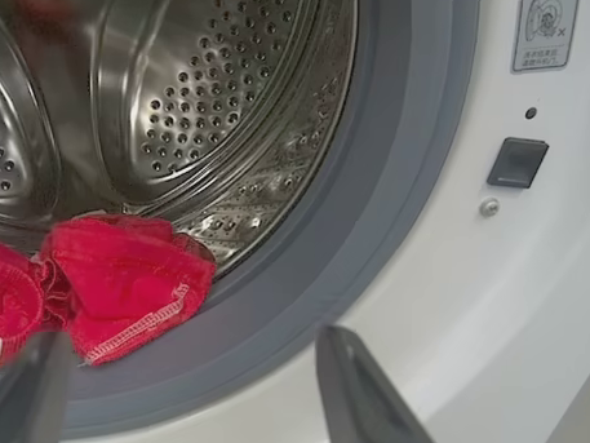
<question>Which is nearer to the camera, would you say: point (496, 79) or point (39, 265)?
(a) point (496, 79) (b) point (39, 265)</question>
<answer>(a)</answer>
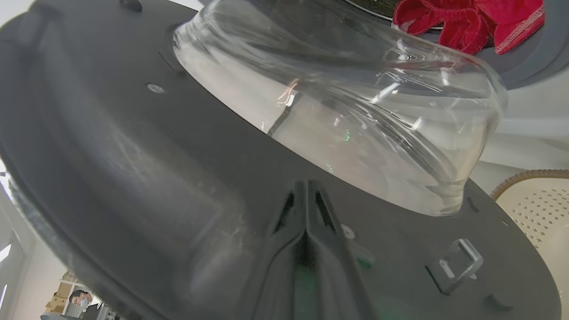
<question>Which is nearer to the camera, would you say: point (533, 30) or point (241, 62)?
(a) point (533, 30) (b) point (241, 62)</question>
<answer>(b)</answer>
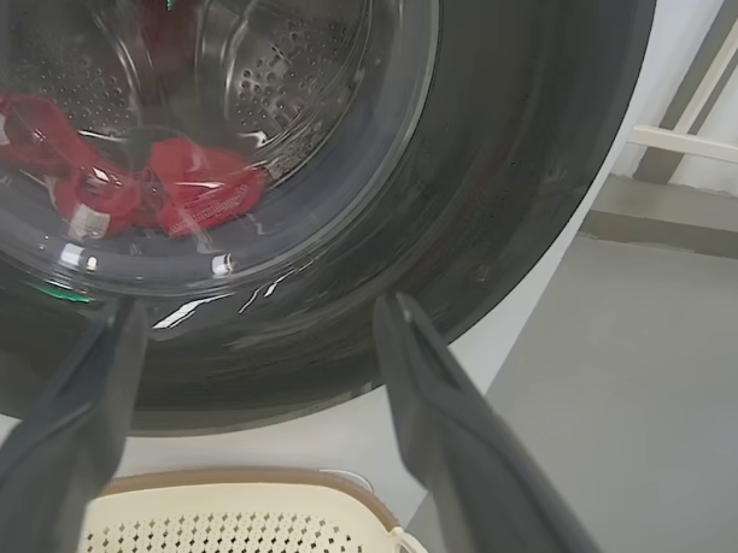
<question>Which is nearer to the camera, would you say: point (376, 190) or point (113, 525)?
(a) point (376, 190) (b) point (113, 525)</question>
<answer>(a)</answer>
